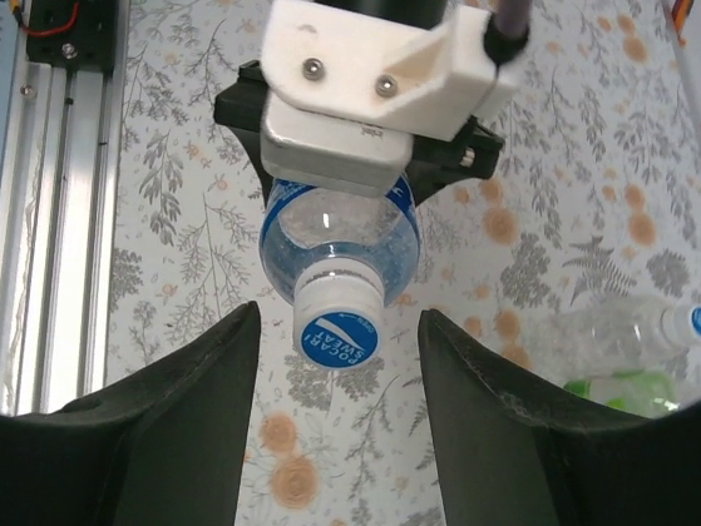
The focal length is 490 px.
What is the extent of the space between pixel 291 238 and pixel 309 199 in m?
0.016

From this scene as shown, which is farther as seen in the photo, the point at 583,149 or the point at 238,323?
the point at 583,149

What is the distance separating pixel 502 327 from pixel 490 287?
0.042m

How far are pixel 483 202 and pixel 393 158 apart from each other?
415 mm

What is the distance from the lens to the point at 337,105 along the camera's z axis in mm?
132

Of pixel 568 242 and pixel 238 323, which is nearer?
pixel 238 323

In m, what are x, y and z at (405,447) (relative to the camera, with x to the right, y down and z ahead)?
(0.049, 0.165, 0.441)

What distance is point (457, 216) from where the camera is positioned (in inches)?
20.35

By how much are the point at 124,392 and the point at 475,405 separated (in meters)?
0.060

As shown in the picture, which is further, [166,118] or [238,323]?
[166,118]

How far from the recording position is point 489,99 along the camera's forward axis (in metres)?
0.122

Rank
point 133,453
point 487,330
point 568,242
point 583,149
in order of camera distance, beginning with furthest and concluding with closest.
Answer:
point 583,149, point 568,242, point 487,330, point 133,453

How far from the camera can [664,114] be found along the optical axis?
2.129 feet

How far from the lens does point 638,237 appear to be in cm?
58.2

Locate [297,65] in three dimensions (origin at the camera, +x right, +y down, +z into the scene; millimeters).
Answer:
(-14, -54, 133)

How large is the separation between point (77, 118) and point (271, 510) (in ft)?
1.231

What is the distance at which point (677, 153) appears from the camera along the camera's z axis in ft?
2.093

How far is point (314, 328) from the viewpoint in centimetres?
15.5

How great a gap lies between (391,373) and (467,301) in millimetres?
109

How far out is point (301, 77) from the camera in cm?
13.2

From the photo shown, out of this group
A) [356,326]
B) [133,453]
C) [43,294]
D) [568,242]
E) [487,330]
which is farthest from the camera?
[568,242]

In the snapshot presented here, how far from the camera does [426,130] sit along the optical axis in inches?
5.44

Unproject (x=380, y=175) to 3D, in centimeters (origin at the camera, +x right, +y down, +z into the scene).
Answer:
(0.9, -2.6, 14.5)
